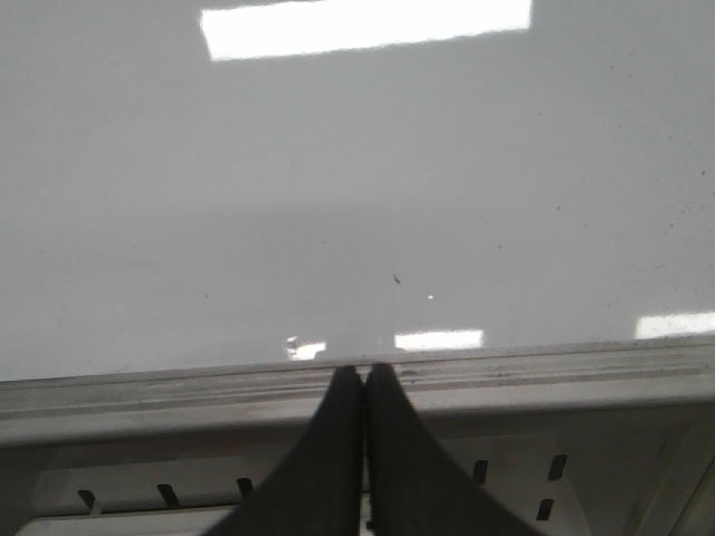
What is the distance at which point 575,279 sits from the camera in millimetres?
186

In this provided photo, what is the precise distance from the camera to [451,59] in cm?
19.5

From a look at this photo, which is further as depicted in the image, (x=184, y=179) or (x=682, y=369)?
(x=184, y=179)

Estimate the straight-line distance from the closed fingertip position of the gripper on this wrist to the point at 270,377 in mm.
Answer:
68

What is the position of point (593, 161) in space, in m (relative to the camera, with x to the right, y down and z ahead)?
(0.081, -0.033, 0.192)

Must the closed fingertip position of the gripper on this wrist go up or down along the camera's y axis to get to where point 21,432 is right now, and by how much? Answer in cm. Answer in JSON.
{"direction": "down", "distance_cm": 2.1}

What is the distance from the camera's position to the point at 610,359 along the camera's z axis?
17.2 cm

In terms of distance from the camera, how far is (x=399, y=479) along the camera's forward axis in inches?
2.84

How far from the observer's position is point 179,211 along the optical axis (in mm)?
189

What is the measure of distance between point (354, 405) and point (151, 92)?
0.486ft

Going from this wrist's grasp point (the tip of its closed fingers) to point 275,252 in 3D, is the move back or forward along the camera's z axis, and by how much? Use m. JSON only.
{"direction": "forward", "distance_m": 0.071}

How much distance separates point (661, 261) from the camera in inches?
7.38

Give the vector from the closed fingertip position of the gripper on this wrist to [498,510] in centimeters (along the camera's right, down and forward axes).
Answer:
(1.5, -0.2, -5.3)

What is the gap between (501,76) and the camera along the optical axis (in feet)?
0.64

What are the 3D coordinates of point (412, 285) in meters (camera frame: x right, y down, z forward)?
(0.017, 0.010, 0.187)

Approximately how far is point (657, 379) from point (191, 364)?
0.15 metres

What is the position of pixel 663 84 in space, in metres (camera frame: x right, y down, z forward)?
(0.106, -0.061, 0.195)

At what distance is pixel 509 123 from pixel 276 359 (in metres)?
0.11

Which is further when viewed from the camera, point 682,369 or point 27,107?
point 27,107

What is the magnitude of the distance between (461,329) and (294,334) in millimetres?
56

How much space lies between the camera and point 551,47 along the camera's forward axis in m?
0.20

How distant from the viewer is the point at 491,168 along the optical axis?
0.628ft

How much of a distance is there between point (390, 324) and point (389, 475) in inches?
4.32

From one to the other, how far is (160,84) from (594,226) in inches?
6.25

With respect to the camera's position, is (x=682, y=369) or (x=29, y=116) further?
(x=29, y=116)
